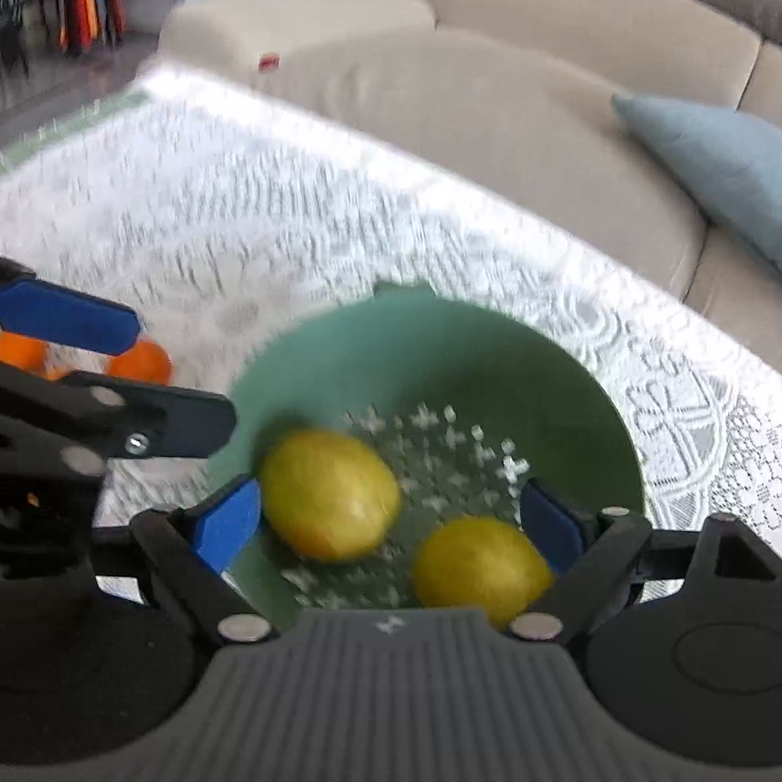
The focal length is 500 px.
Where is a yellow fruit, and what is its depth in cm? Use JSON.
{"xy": [330, 495], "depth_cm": 21.7}
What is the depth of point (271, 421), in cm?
25.0
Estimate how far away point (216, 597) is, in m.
0.062
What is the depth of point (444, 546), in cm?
21.4
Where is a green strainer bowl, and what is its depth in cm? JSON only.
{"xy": [470, 402], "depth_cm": 29.8}
